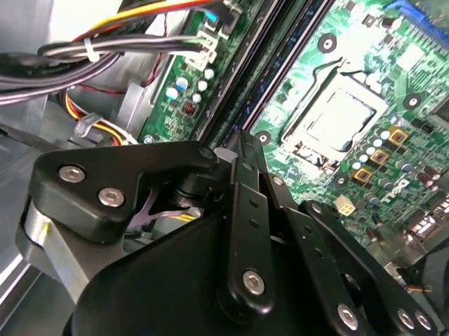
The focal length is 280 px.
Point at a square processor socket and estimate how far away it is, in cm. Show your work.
Pixel: (345, 108)
Endpoints: (309, 148), (363, 85)
Size in pixels = √((363 − 309)² + (148 − 85)²) = 83 px
Real size ≈ 5.4 cm
Depth = focal length × real size / size in pixels = 280 × 5.4 / 83 = 18.2 cm
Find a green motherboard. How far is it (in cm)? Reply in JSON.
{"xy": [353, 127], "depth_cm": 19.6}
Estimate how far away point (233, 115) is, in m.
0.192
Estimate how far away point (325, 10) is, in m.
0.160
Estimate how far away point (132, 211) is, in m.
0.073
